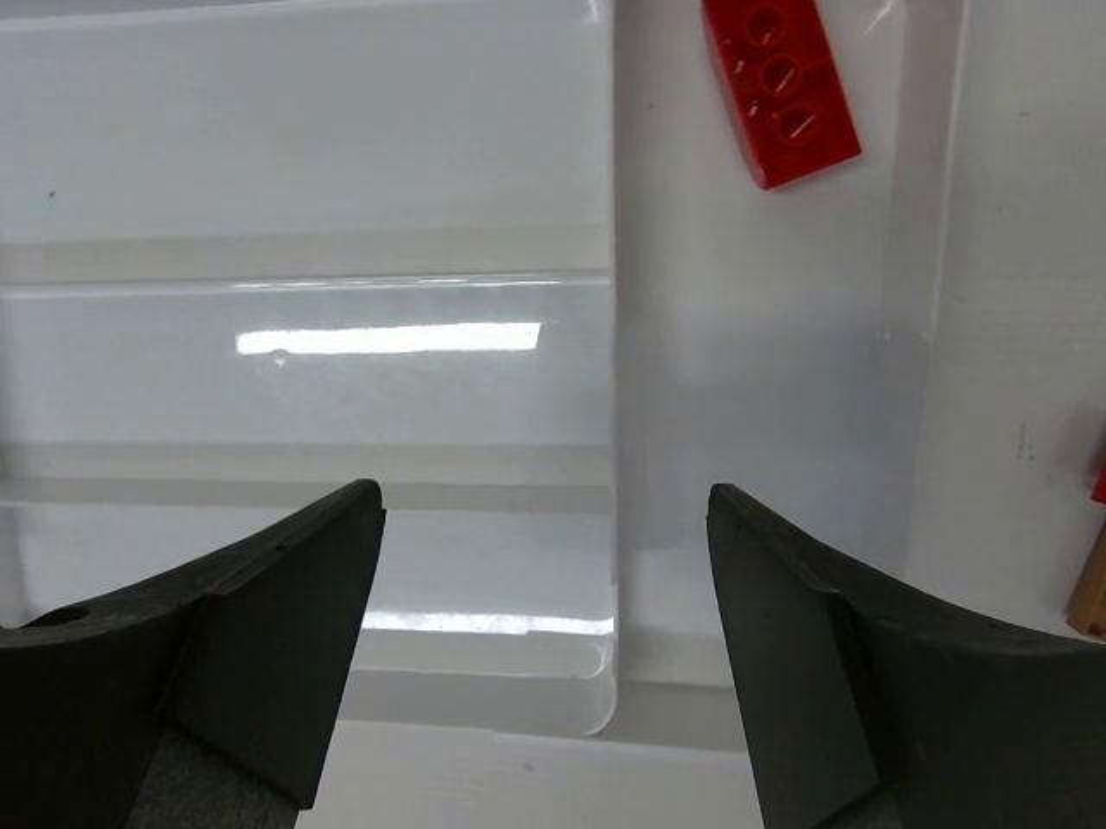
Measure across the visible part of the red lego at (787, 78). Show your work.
Actual span ≈ 3.3 cm
Edge pixels: (726, 98), (833, 64)
Span in the image = sqrt((833 - 726)^2 + (98 - 64)^2) = 112 px
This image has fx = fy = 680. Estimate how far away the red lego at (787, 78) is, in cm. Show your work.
Depth = focal length * actual span / span in the image = 680 * 3.3 / 112 = 20.0 cm
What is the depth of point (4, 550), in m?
0.28
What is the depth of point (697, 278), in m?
0.24
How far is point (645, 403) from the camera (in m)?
0.25
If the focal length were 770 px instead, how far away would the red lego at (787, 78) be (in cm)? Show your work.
Depth = focal length * actual span / span in the image = 770 * 3.3 / 112 = 22.7 cm
